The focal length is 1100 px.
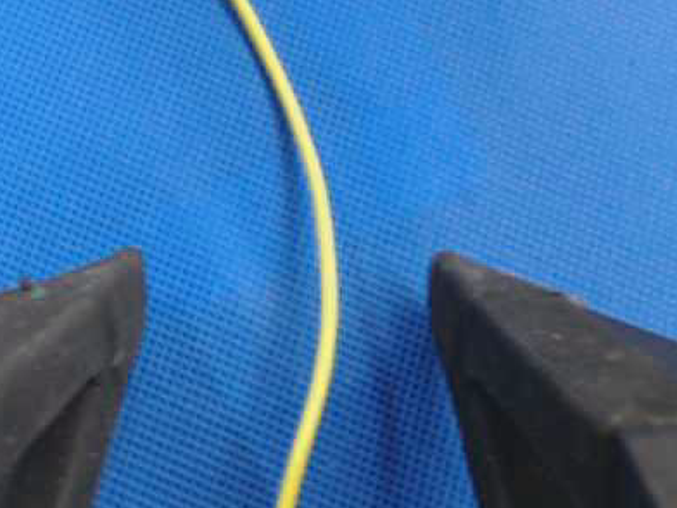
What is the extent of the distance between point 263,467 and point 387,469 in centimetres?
1.7

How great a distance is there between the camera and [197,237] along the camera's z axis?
0.524 feet

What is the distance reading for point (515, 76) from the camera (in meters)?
0.174

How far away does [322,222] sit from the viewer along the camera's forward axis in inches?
6.14

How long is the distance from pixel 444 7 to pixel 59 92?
0.062 metres

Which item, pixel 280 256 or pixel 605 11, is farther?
pixel 605 11

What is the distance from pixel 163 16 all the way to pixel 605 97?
0.231 feet

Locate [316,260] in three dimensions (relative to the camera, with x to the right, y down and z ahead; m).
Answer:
(-0.003, 0.001, 0.159)

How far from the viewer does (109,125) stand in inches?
6.31

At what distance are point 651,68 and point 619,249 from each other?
0.030m

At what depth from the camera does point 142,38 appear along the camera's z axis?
6.53 inches

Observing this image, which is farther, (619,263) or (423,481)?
(619,263)

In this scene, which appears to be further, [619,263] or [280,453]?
[619,263]

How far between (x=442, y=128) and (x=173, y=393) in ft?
0.189

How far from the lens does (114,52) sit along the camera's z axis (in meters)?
0.164

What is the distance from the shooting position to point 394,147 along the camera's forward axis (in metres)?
0.167

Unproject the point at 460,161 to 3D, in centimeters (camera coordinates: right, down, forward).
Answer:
(1.8, -1.4, 16.8)

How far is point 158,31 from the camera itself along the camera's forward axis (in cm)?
16.7

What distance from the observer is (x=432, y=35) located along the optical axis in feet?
0.573

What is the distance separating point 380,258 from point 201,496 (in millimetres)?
43

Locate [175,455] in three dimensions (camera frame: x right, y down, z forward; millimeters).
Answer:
(-24, 30, 161)
